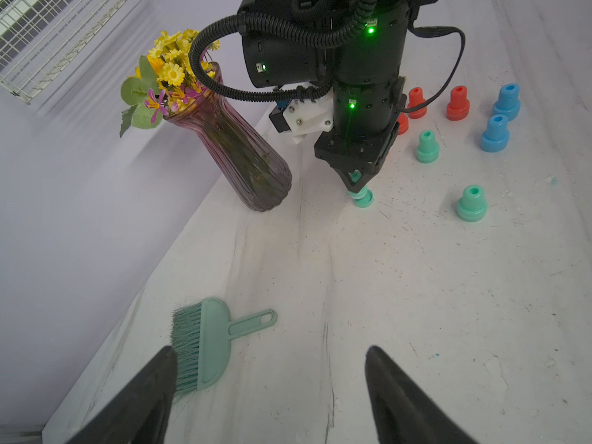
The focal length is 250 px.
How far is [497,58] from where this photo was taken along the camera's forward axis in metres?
0.397

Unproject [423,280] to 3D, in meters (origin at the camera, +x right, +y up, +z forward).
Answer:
(0.141, -0.061, 0.294)

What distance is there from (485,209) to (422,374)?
0.574 ft

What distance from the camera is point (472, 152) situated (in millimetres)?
342

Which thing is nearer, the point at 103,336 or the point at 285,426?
the point at 285,426

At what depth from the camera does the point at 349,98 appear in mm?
227

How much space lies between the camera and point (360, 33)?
0.598 feet

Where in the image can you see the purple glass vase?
[243,154]

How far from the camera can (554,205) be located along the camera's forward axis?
0.912 ft

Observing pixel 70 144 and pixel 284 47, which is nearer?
pixel 284 47

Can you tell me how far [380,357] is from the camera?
0.088m

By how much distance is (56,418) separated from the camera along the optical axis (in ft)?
1.436

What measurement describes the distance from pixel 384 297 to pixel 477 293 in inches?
3.42

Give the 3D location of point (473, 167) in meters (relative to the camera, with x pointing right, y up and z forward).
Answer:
(0.220, 0.064, 0.332)

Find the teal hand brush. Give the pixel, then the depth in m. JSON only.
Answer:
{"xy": [205, 342], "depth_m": 0.369}

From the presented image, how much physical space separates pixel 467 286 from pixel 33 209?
2.008 feet

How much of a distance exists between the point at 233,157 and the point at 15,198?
34.3cm

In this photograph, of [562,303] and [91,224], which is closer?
[562,303]

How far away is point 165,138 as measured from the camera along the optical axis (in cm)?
48.7
